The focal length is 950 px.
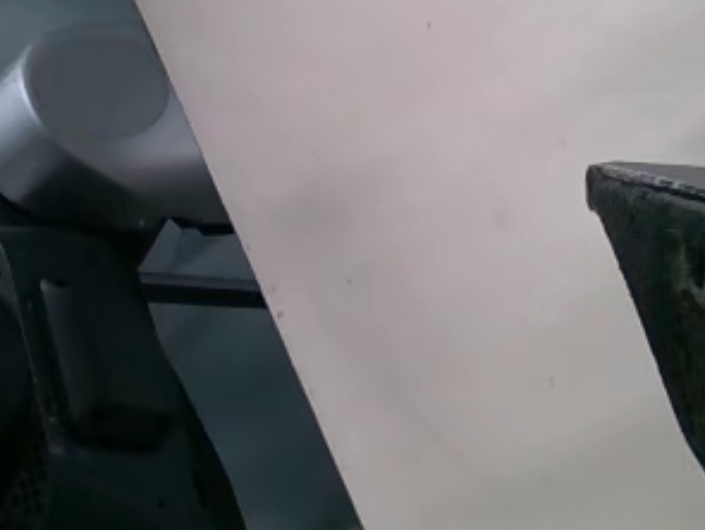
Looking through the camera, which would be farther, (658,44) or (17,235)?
(17,235)

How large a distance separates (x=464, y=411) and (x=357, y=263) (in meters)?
0.03

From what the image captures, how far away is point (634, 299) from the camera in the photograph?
0.10 m

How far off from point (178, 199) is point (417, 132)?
247mm

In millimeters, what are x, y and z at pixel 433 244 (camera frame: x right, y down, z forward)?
(14, -4, 168)

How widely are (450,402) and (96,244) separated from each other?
248 millimetres

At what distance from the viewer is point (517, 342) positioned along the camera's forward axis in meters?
0.16

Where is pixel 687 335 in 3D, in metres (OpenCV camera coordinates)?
(0.029, 0.006, 0.090)

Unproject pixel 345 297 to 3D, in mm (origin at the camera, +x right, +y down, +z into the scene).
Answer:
(-2, 6, 171)

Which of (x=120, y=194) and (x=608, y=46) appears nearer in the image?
(x=608, y=46)

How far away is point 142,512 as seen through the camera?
1.084ft

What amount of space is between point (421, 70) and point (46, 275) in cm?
20.1

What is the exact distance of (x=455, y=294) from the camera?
16.4cm

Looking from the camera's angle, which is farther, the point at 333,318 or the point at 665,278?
the point at 333,318

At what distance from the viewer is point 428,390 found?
0.16 metres

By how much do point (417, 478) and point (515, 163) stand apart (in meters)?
0.06

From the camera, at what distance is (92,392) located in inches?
12.53

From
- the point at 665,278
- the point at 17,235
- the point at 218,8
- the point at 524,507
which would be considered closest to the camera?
the point at 665,278

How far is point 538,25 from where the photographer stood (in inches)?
6.78

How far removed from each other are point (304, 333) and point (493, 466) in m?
0.04

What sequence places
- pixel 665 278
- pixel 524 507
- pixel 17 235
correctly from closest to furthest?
pixel 665 278
pixel 524 507
pixel 17 235

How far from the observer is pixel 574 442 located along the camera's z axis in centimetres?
15.0

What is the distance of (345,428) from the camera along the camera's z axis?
16.4cm
